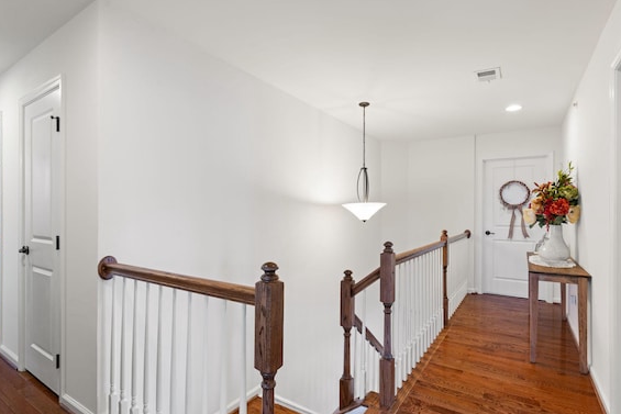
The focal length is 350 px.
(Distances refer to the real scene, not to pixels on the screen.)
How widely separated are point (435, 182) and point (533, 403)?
3.63 meters

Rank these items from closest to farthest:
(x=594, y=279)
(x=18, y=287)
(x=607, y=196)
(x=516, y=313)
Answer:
(x=607, y=196)
(x=594, y=279)
(x=18, y=287)
(x=516, y=313)

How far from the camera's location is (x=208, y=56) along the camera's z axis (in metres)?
2.58

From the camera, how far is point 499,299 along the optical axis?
15.1 ft

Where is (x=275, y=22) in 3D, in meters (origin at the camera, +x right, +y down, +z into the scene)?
(-0.21, -1.14, 2.15)

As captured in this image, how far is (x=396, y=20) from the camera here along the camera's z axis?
208 cm

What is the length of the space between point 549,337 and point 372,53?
3.02m

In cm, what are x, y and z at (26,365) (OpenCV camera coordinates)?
(-207, 116, 261)

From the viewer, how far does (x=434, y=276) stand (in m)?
3.29

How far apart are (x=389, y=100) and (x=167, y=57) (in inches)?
83.9

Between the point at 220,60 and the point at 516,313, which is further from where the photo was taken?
the point at 516,313

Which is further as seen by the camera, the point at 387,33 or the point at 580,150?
the point at 580,150

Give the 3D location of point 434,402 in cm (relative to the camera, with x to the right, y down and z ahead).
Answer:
(80, 125, 218)

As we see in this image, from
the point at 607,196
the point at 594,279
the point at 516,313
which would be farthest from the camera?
the point at 516,313

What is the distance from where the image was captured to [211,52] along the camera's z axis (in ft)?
8.41

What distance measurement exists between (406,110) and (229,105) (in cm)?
205

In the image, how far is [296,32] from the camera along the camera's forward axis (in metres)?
2.25

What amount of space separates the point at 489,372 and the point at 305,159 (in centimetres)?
250

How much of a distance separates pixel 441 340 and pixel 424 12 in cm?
271

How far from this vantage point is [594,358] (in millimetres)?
2314

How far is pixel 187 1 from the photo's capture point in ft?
6.50

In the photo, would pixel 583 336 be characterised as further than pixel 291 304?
No

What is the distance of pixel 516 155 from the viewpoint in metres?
4.70
